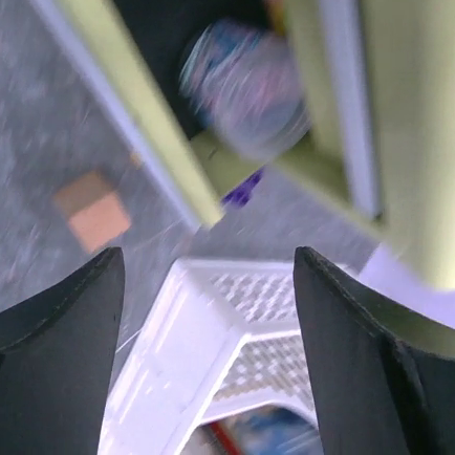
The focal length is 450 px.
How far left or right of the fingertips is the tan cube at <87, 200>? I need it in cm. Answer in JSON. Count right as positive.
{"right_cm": -6.8}
